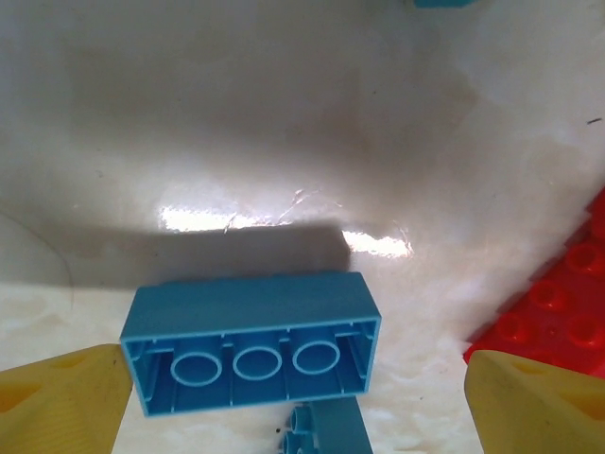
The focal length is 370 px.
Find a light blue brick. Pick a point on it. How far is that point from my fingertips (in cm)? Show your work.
Where the fingertips would meet: at (299, 365), depth ≈ 9.4 cm
Light blue brick: at (250, 340), depth ≈ 9.7 cm
Forward = object depth - fingertip depth = 9.7 - 9.4 = 0.3 cm
Right of the fingertips ≈ -1.3 cm
Down from the fingertips ≈ -0.5 cm
Straight-line distance = sqrt(forward^2 + right^2 + down^2) = sqrt(0.3^2 + (-1.3)^2 + (-0.5)^2) = 1.4 cm
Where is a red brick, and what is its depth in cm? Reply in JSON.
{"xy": [558, 312], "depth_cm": 11.9}
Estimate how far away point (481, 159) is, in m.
0.102
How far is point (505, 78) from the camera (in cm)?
9.2
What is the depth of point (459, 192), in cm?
10.7
